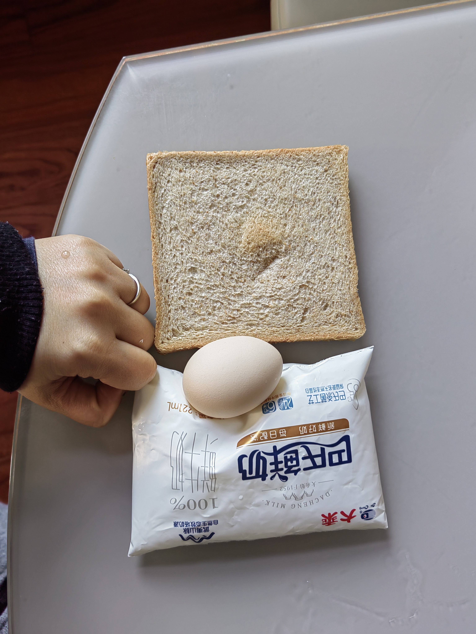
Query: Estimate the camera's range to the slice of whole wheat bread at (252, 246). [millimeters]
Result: 290 millimeters
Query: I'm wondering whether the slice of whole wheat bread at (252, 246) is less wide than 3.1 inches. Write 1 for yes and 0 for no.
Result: 0
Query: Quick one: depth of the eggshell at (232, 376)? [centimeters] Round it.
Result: 25 centimeters
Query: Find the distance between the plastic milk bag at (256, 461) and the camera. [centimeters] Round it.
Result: 27 centimeters
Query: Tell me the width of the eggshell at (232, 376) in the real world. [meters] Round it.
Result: 0.04 meters
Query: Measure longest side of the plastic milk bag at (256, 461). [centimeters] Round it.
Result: 13 centimeters
